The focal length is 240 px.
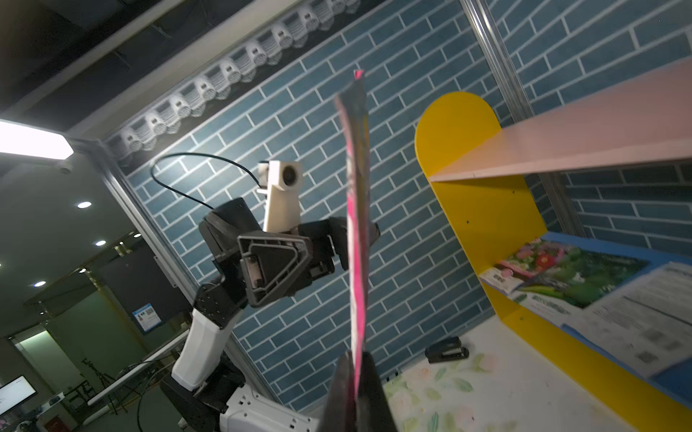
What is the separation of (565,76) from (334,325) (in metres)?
0.810

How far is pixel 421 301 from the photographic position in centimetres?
72.8

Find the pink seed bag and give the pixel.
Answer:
[358,225]

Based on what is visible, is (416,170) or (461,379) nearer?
(461,379)

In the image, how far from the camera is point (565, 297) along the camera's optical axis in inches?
16.12

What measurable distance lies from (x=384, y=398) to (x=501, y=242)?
63.0cm

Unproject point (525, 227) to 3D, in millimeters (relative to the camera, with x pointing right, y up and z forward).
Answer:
(425, -7, 586)

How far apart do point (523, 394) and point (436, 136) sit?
51.8 cm

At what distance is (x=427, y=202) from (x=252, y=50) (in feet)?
1.935

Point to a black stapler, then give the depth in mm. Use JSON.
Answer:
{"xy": [447, 350], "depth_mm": 617}

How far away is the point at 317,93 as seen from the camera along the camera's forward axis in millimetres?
635

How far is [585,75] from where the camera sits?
502 mm

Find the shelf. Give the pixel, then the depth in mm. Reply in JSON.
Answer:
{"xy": [486, 209], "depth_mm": 576}

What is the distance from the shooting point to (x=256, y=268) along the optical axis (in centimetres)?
24.8

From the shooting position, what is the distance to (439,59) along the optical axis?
0.650 meters

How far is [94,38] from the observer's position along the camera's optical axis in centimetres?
141.9

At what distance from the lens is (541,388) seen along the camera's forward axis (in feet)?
1.497

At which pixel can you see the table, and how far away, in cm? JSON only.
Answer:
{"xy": [524, 373], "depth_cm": 49.5}

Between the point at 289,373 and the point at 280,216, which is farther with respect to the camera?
the point at 289,373

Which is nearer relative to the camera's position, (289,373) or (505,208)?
(505,208)

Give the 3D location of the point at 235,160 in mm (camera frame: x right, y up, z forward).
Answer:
(-300, 157, 637)
